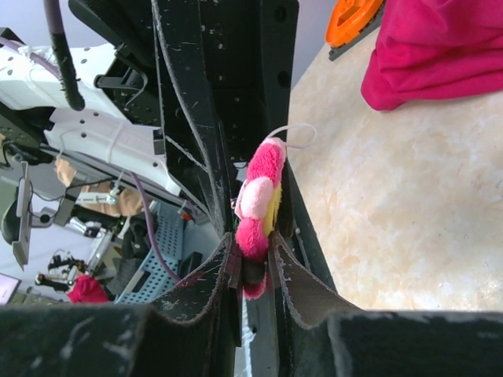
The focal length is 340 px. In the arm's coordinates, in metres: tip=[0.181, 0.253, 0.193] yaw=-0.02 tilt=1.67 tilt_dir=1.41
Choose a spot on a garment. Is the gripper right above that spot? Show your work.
Garment: pixel (463, 47)
Where the gripper would land: (483, 349)
Gap right in the image ≈ 0.125 m (measured in the arm's xy plane; from this camera angle, the point appears left of the landing spot)
Gap up in the image ≈ 0.223 m
Image right, in the arm's axes = (cos(yaw), sin(yaw)) = (cos(-0.02), sin(-0.02)) = (1.000, -0.020)
Image up, in the arm's axes = (-sin(yaw), cos(yaw)) = (0.020, 1.000)
Move = gap right · image right + gap up · image up = 0.125 · (1.000, -0.020) + 0.223 · (0.020, 1.000) = (0.129, 0.221) m
Target = tip + move = (0.181, 0.253) + (0.129, 0.221) = (0.310, 0.474) m
Distance to move = √(0.129² + 0.221²) = 0.256 m
Lined up (within 0.02 m)? 0.256 ≥ 0.02, so no
